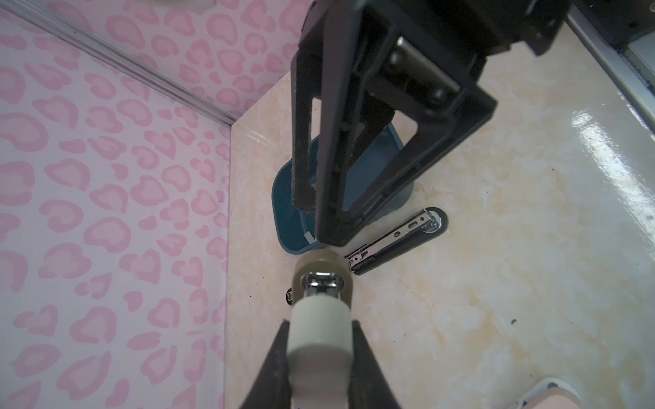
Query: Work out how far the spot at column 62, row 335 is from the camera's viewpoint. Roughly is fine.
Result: Around 38 centimetres.
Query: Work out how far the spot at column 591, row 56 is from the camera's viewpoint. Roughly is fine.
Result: Around 25 centimetres.
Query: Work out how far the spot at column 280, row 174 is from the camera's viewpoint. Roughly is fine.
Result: Around 44 centimetres.
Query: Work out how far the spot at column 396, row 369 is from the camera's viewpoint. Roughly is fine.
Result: Around 30 centimetres.
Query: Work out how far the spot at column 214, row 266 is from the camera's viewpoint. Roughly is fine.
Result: Around 61 centimetres.
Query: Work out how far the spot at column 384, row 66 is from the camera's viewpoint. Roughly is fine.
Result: Around 8 centimetres.
